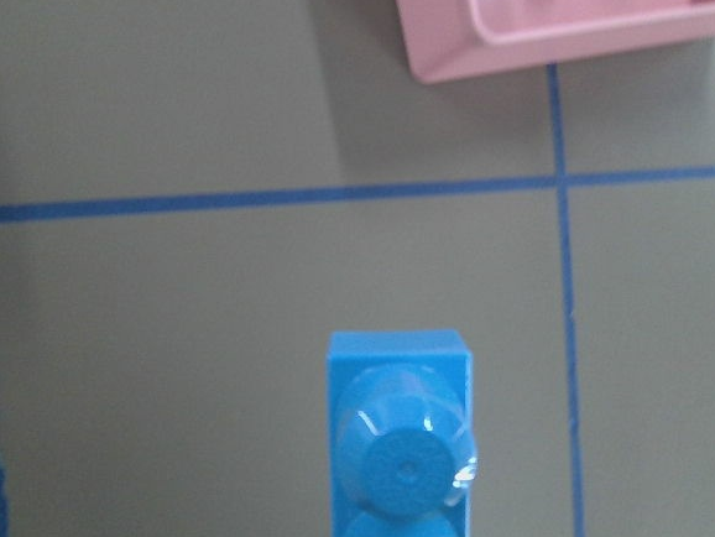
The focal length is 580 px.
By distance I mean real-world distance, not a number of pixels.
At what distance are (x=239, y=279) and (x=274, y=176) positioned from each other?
71 millimetres

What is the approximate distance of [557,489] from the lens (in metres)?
0.449

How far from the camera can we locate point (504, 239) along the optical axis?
1.410 ft

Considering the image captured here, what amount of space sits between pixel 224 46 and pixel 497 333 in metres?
0.275

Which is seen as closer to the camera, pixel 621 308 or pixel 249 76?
pixel 249 76

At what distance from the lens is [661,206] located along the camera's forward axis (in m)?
0.476

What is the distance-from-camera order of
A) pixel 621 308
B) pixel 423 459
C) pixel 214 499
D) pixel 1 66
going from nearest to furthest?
pixel 423 459
pixel 1 66
pixel 214 499
pixel 621 308

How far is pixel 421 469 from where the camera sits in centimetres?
13.3

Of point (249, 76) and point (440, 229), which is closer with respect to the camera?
point (249, 76)

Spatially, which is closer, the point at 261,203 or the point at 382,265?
the point at 261,203

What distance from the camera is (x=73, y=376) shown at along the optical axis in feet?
1.117

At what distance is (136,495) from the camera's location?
352 mm

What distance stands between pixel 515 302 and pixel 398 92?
0.177 meters

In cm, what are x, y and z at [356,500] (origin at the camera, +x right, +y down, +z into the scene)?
(0.0, 5.6, 13.9)

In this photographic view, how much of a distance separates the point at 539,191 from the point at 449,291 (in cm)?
10.7

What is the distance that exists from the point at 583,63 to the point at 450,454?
408 mm

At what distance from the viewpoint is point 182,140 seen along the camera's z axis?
358 millimetres

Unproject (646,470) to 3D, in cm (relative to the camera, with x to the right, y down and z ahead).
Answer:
(23.9, 16.7, 47.6)

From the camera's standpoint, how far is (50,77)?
33.4 cm

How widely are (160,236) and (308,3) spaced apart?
0.182m

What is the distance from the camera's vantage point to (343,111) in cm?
39.0

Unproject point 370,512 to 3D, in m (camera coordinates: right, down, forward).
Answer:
(0.003, 0.060, 0.141)

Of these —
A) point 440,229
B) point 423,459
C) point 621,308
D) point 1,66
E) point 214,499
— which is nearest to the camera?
point 423,459
